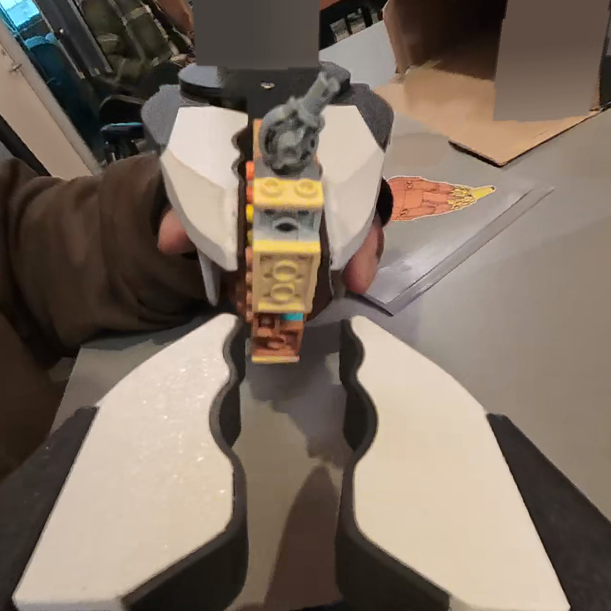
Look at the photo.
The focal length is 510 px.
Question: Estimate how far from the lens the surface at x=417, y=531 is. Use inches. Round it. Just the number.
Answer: 3

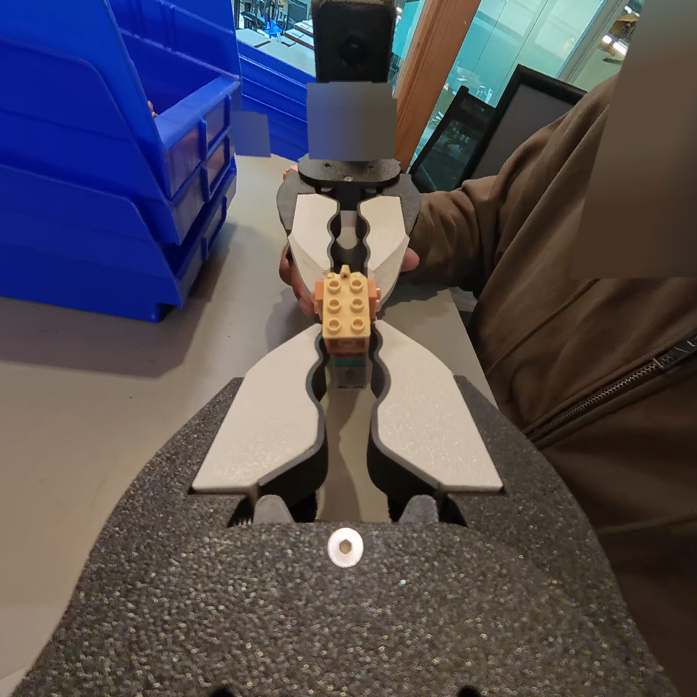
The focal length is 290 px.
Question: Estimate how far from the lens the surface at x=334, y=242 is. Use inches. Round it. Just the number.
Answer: 7

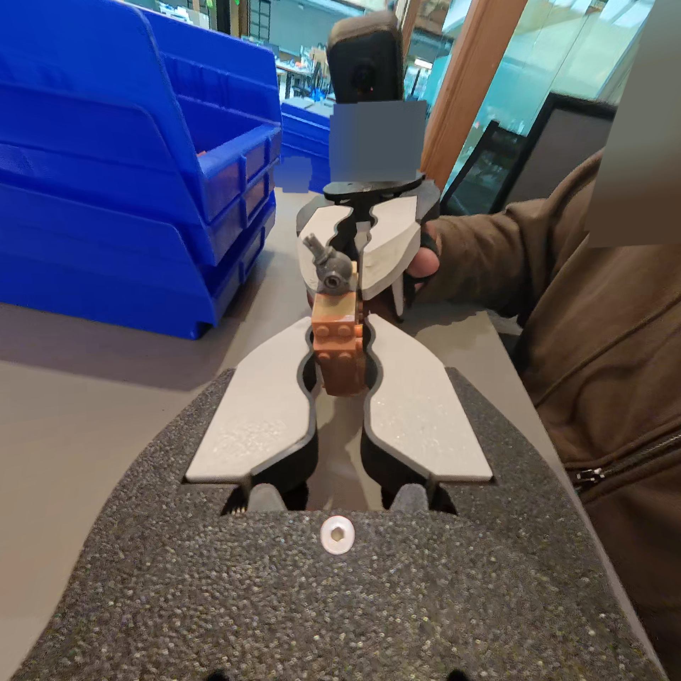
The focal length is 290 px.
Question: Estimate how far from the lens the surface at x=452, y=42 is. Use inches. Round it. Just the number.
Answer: 186

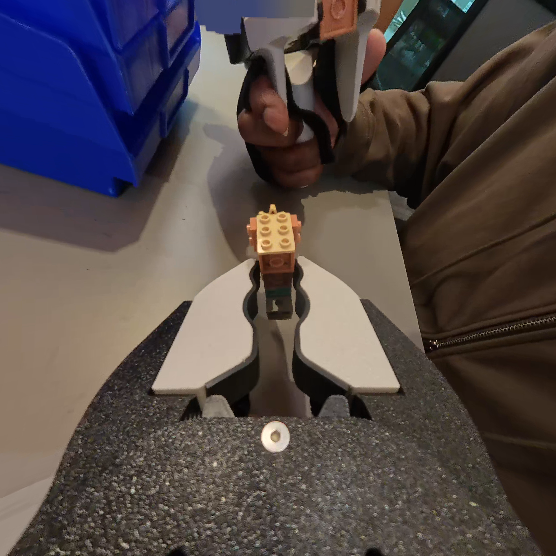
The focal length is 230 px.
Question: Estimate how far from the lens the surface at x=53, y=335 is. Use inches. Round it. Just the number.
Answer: 5

